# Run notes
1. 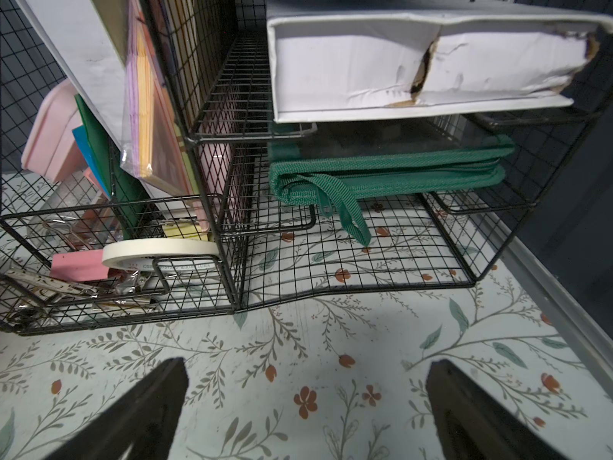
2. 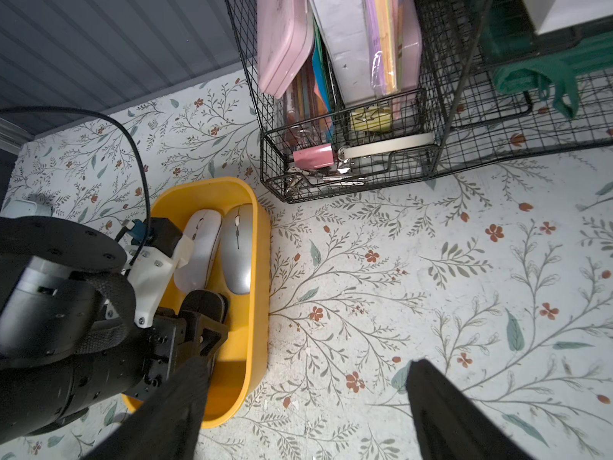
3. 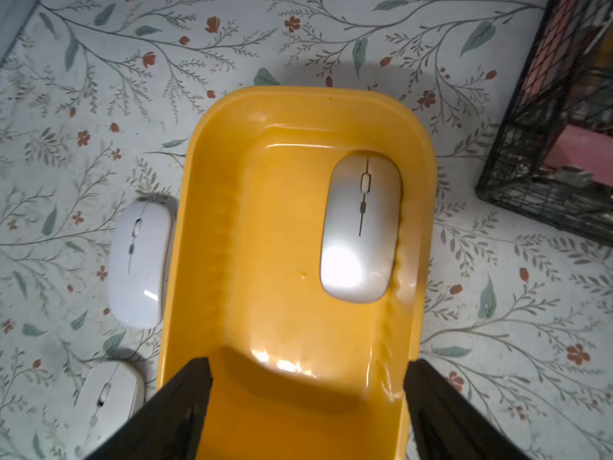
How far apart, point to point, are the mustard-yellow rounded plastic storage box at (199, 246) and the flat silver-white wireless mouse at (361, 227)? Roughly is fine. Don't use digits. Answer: One hundred twenty-two millimetres.
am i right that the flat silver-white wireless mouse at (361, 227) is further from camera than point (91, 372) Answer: No.
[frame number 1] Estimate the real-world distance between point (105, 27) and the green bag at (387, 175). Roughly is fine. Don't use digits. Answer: One hundred ninety-six millimetres.
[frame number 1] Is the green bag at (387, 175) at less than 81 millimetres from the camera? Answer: No.
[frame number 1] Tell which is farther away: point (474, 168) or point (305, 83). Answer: Point (474, 168).
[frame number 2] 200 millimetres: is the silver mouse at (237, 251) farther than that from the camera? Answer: Yes.
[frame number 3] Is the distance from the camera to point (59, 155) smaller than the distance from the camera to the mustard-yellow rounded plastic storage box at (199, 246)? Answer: No.
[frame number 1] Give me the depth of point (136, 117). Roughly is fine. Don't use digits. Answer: One hundred sixty-five millimetres.
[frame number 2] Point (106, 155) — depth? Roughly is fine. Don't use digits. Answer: Five hundred sixteen millimetres.
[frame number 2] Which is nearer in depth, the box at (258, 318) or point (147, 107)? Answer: The box at (258, 318).
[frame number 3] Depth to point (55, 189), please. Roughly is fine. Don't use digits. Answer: Two hundred ninety millimetres.
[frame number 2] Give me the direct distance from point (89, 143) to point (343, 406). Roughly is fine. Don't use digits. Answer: Six hundred fifty-five millimetres.
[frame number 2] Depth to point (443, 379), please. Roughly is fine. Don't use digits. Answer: Seventy-eight millimetres.
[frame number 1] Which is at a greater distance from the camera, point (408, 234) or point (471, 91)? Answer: Point (408, 234).
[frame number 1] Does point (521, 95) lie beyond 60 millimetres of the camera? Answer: Yes.
